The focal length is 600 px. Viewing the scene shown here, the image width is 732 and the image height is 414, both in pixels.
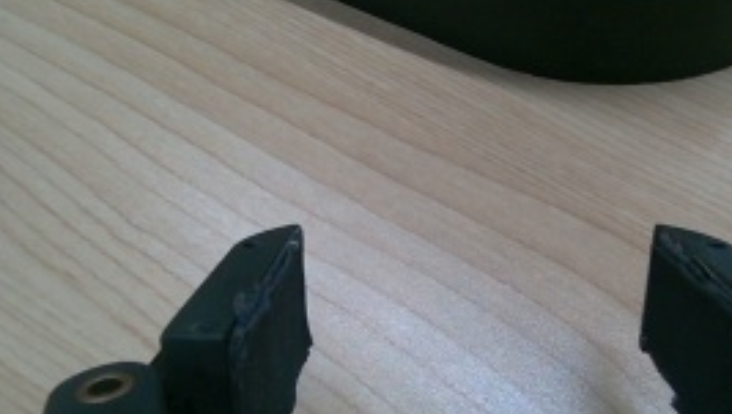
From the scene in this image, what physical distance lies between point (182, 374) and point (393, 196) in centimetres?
8.8

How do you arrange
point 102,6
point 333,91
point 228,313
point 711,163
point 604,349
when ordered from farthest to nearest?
point 102,6, point 333,91, point 711,163, point 604,349, point 228,313

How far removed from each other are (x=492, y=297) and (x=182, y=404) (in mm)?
79

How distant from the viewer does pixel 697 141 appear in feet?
0.477

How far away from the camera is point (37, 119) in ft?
0.586

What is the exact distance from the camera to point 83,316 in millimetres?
142

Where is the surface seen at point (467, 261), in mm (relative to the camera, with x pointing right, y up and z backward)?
(24, -13, -136)

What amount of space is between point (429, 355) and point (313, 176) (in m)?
0.056

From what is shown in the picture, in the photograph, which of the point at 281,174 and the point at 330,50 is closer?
the point at 281,174

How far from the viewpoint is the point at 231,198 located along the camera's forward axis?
0.155 m

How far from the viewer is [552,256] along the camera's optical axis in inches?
5.27

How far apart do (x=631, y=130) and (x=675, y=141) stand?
0.011 meters

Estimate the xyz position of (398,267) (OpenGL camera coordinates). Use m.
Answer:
(0.008, -0.014, -0.138)

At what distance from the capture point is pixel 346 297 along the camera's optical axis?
13.5cm

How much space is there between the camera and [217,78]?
0.179 m

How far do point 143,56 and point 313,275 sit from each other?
3.73 inches

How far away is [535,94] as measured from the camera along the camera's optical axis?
161 millimetres

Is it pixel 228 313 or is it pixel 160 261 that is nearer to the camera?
pixel 228 313

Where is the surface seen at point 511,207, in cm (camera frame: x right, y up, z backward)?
(3.5, 0.0, -14.2)

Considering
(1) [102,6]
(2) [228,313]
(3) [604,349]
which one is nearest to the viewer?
(2) [228,313]

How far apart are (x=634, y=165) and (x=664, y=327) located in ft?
0.227

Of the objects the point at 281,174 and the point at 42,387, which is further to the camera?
the point at 281,174

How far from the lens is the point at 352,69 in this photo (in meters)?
0.174
